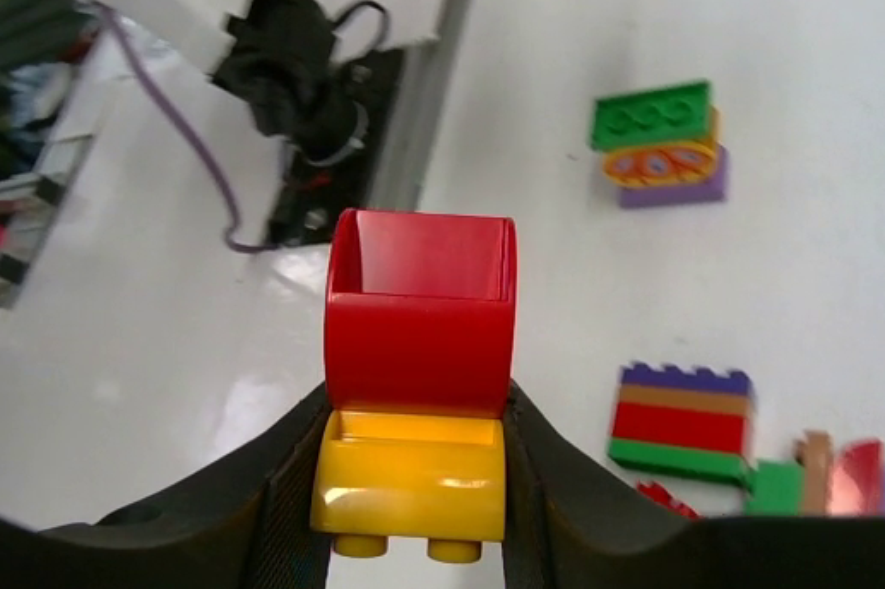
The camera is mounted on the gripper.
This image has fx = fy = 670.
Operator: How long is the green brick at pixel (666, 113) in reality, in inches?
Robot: 2.5 in
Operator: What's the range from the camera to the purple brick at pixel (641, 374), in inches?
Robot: 13.6 in
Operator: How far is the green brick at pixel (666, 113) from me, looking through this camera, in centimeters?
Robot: 35.9 cm
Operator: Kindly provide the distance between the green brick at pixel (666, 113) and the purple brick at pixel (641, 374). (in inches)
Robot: 5.5 in
